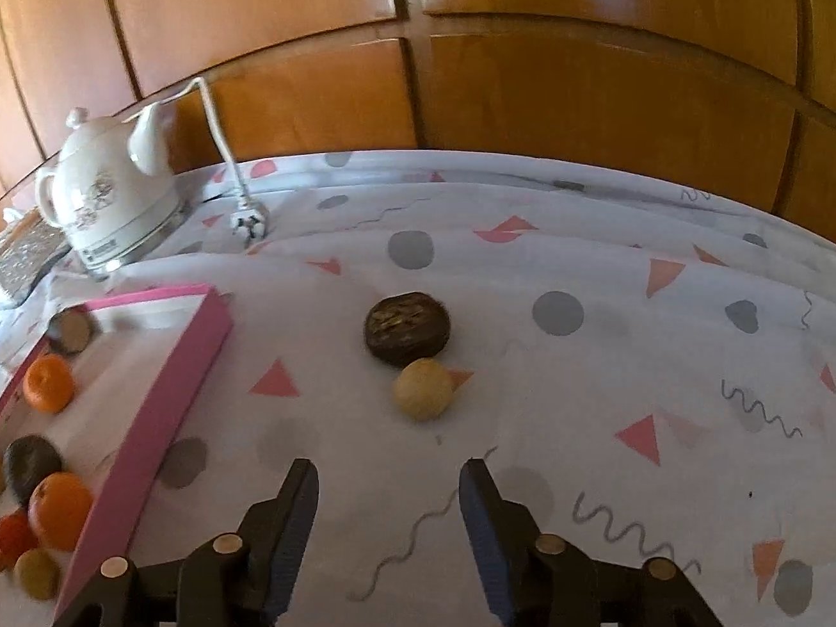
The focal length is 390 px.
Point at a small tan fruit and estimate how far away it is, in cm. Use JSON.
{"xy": [424, 389], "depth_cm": 16.8}
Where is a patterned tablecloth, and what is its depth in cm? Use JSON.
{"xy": [653, 365], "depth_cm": 17.6}
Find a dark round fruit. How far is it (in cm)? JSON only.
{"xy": [408, 330], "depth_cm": 18.9}
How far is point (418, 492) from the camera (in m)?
0.15
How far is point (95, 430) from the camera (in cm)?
19.1
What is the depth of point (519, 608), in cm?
6.2
